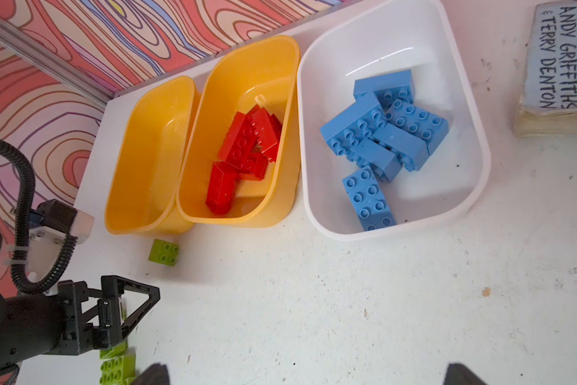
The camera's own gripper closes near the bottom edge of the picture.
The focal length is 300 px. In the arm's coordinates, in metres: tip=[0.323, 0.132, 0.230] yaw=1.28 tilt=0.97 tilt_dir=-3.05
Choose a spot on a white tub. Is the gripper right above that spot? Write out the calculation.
White tub: pixel (400, 30)
Where the gripper would land: (410, 357)
Error right in the picture ≈ 0.042 m (measured in the arm's xy plane; from this camera angle, the point appears left of the landing spot)
Error up in the picture ≈ 0.327 m
Picture right, in the arm's axes = (cos(yaw), sin(yaw)) = (cos(1.28), sin(1.28)) = (0.287, 0.958)
Picture up, in the arm's axes = (-sin(yaw), cos(yaw)) = (-0.958, 0.287)
Move = error right × picture right + error up × picture up = 0.042 × (0.287, 0.958) + 0.327 × (-0.958, 0.287) = (-0.301, 0.134) m
Target = tip + move = (0.323, 0.132) + (-0.301, 0.134) = (0.022, 0.266) m
Distance to move = √((-0.301)² + 0.134²) = 0.329 m
Lined up (within 0.02 m)? 0.329 ≥ 0.02, so no
